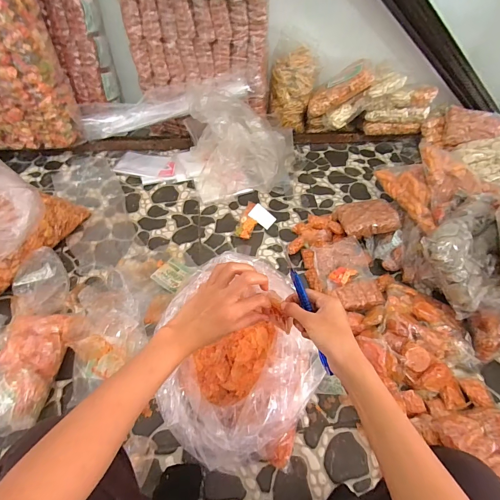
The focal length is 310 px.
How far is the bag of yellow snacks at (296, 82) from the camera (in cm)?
115.4
